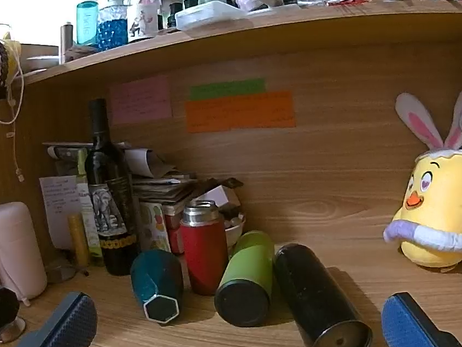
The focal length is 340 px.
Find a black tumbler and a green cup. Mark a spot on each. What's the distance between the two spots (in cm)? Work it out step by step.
Black tumbler: pixel (337, 338), depth ≈ 29.1 cm
Green cup: pixel (243, 296), depth ≈ 37.5 cm
Difference in the image plane ≈ 9.0 cm
Depth difference = 37.5 - 29.1 = 8.4 cm
Straight-line distance = √(difference in the image plane² + depth difference²) = √(9.0² + 8.4²) = 12.3 cm
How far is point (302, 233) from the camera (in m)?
0.633
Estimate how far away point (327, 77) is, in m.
0.540
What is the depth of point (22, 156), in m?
0.535
